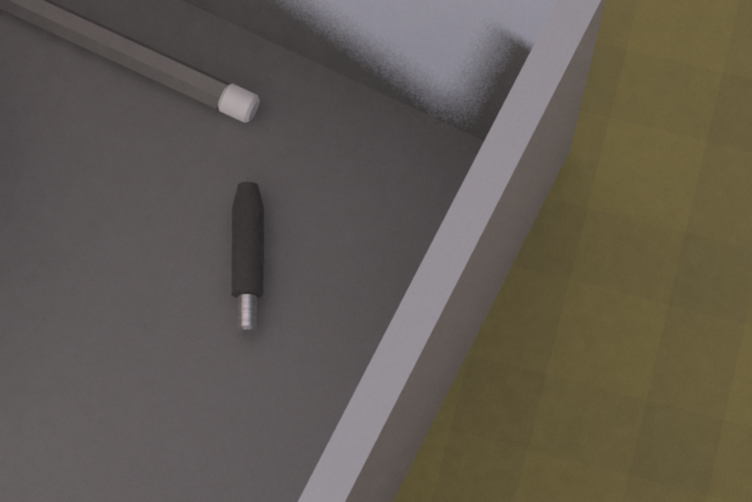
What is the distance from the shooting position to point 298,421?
0.68 meters

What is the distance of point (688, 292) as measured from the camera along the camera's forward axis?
698 mm

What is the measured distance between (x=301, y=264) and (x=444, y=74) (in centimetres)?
7.1

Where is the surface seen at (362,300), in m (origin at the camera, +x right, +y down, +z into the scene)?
(-0.004, 0.014, 0.693)

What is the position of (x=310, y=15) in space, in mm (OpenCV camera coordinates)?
(-19, -67, 684)

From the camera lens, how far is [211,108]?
711 millimetres

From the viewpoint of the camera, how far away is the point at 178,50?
717mm

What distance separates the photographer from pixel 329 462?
55.9cm

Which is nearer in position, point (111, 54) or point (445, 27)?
point (445, 27)

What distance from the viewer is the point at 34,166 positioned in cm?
70.5

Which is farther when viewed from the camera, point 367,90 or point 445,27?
point 367,90

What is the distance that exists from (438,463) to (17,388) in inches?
4.79

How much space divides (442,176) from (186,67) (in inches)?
3.22

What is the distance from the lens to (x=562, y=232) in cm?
70.3

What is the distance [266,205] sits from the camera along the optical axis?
2.303 feet

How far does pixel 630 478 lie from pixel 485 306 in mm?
64

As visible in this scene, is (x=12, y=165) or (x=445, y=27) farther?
(x=12, y=165)
